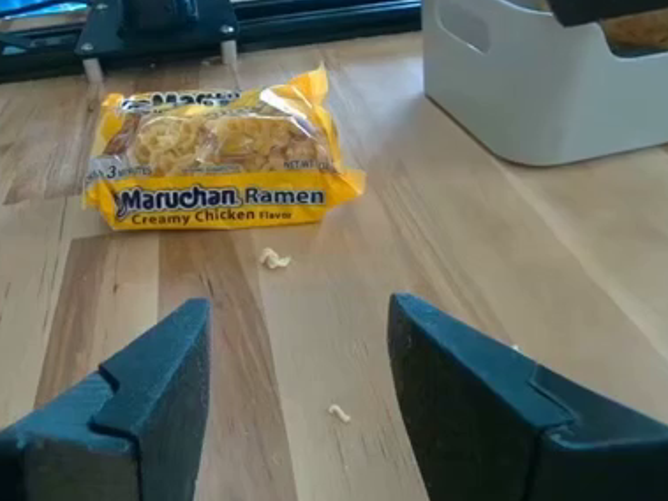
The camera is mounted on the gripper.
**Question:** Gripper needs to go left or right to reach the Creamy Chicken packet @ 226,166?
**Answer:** Left

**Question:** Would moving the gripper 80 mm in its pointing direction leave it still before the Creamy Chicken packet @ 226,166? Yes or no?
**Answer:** Yes

